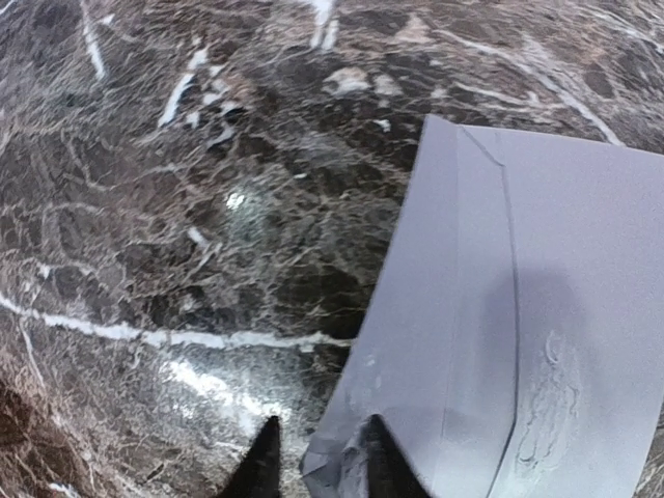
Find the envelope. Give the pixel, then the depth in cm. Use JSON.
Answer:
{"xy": [540, 311], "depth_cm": 11.0}

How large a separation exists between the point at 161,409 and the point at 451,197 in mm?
143

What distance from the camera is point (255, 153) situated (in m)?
0.128

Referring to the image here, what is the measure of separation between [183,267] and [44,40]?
0.617 feet

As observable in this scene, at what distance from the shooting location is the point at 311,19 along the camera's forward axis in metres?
0.127

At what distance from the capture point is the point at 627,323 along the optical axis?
0.340 ft

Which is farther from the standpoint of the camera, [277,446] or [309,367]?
[309,367]

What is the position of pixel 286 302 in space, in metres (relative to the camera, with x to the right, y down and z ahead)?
(-0.013, 0.019, 0.125)

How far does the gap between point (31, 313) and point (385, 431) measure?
18.2 centimetres

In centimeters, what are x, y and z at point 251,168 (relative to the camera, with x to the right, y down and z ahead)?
(-2.6, -3.0, 12.8)

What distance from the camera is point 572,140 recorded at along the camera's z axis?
112 mm

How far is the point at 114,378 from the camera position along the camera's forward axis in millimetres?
135

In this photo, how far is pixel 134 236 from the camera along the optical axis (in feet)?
0.441

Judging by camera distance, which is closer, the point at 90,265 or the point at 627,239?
the point at 627,239

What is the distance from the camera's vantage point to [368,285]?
121 millimetres

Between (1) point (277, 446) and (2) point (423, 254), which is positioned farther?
(2) point (423, 254)

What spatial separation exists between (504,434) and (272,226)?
0.117 metres

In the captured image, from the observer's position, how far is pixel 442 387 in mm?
113
